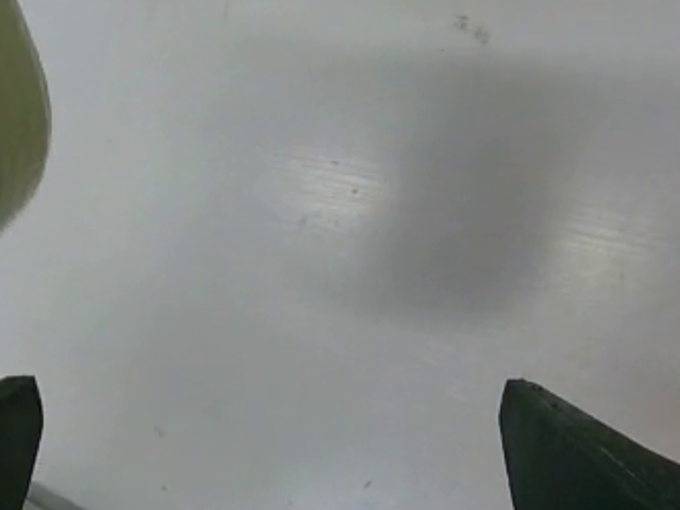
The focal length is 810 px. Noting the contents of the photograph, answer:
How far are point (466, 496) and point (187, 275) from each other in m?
0.24

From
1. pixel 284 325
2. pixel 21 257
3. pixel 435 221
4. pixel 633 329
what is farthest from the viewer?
pixel 21 257

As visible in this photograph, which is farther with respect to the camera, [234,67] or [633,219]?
[234,67]

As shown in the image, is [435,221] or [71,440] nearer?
[435,221]

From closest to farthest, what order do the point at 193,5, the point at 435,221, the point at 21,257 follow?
the point at 435,221
the point at 193,5
the point at 21,257

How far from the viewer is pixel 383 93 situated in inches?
19.61

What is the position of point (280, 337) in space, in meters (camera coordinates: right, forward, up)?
(-0.039, 0.525, -0.054)

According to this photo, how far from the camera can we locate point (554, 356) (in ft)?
1.46

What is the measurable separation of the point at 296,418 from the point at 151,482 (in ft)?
0.44

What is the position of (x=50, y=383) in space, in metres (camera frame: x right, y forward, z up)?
(-0.226, 0.618, -0.100)

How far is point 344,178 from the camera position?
0.51 meters

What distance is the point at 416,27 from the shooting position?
491mm

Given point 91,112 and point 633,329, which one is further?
point 91,112

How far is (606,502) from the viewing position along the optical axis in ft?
0.32

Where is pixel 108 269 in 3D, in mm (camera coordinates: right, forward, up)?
(-172, 593, -11)

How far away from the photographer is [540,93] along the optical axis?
455 mm

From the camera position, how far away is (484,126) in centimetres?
46.9

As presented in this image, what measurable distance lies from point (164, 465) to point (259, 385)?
0.335 feet

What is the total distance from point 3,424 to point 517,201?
1.211 ft

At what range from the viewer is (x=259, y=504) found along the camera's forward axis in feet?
1.73

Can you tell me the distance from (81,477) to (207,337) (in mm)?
164

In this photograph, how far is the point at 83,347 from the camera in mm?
603

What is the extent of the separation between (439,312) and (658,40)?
0.607 ft
